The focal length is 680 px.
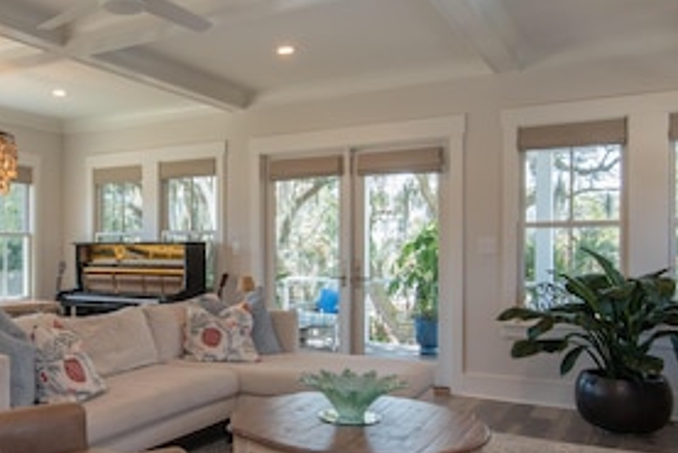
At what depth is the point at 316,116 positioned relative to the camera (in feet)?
21.2

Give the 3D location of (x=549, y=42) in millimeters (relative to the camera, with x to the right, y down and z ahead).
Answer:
(1445, -1314, 5479)

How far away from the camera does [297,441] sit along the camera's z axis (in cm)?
254

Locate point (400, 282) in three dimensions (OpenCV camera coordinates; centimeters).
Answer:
(48, 51, 626)

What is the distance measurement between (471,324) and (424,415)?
286 centimetres

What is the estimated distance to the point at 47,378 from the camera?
9.98ft

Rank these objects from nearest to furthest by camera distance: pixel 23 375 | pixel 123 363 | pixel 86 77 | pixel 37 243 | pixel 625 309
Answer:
pixel 23 375
pixel 123 363
pixel 625 309
pixel 86 77
pixel 37 243

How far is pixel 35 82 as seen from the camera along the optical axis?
5.69 metres

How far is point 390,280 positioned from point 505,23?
2.38 meters

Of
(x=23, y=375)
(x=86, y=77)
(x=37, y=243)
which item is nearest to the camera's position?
(x=23, y=375)

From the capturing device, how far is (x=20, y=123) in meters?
6.85

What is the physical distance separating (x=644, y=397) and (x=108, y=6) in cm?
393

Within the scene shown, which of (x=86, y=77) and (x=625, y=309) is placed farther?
(x=86, y=77)

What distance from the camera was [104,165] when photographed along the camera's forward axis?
728 cm

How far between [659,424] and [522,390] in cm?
111

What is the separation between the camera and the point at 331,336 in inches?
253

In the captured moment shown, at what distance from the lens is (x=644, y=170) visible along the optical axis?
547cm

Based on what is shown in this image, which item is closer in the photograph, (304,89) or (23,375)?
(23,375)

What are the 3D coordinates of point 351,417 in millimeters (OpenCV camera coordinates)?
(31, 793, 2854)

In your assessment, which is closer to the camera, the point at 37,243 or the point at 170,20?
the point at 170,20

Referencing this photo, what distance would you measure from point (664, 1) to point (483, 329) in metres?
2.56

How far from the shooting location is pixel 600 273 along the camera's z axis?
18.5 ft

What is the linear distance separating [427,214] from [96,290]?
11.2ft
